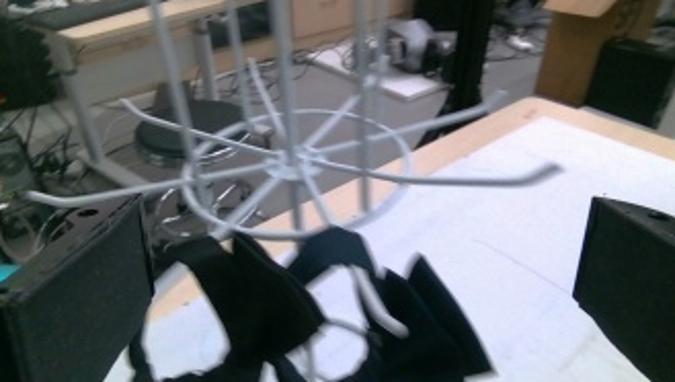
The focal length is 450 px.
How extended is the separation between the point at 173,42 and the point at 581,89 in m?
1.871

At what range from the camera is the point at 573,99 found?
7.215 feet

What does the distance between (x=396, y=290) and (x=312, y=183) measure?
0.185ft

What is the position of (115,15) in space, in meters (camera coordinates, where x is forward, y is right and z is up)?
(1.268, -0.653, 0.517)

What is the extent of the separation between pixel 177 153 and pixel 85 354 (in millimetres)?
1080

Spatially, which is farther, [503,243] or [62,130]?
[62,130]

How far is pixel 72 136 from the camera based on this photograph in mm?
1903

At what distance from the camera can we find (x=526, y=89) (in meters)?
2.425

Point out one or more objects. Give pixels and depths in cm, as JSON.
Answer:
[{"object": "rack", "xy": [294, 163], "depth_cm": 19.4}, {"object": "cloth", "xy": [263, 302], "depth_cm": 14.8}]

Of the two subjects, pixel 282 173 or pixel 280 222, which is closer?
pixel 282 173

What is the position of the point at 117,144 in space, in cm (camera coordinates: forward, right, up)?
(192.1, -97.5, 20.5)

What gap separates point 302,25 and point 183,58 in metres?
1.197

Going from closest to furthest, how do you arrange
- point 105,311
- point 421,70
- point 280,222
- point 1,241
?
point 105,311
point 280,222
point 1,241
point 421,70

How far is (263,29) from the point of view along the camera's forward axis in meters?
2.766

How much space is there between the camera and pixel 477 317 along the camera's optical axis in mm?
383

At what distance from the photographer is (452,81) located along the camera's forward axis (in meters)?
1.538

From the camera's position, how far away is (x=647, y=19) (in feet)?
7.170

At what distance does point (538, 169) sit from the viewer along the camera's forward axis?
57.5cm
